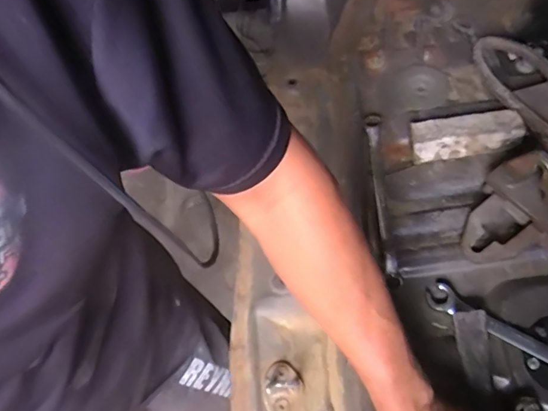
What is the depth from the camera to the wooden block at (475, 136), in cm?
63.4
